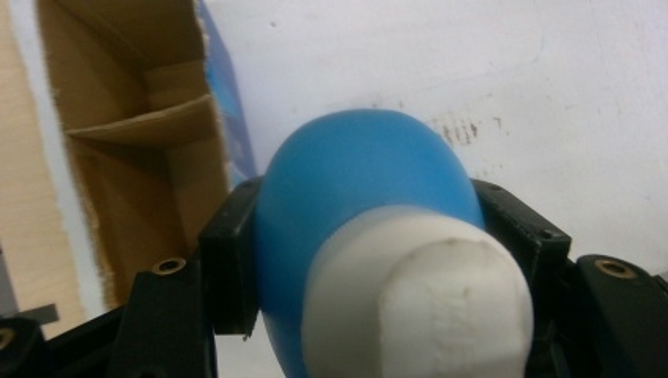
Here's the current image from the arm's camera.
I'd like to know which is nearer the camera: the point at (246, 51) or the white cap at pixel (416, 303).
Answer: The white cap at pixel (416, 303).
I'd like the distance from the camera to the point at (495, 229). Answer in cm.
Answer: About 9.0 cm.
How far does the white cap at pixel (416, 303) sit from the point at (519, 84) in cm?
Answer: About 45.1 cm.
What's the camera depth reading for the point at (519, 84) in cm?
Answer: About 42.1 cm.
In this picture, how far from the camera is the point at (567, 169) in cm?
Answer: About 42.7 cm.
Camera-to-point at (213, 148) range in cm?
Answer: About 38.8 cm.
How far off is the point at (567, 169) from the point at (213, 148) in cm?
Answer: About 43.4 cm.
